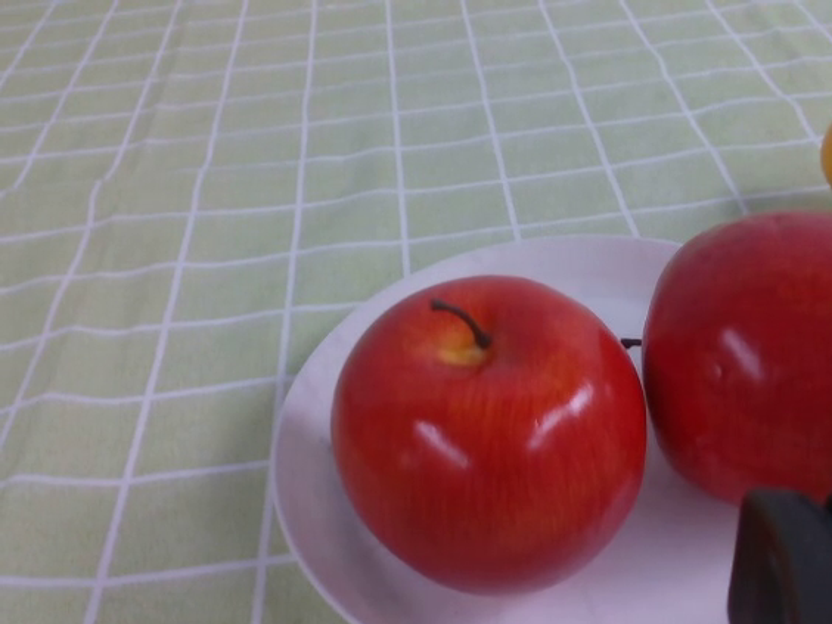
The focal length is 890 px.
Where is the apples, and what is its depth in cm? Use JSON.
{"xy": [486, 427], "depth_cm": 19.9}
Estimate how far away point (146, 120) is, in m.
0.489
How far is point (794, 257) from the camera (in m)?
0.221
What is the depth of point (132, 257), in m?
0.391
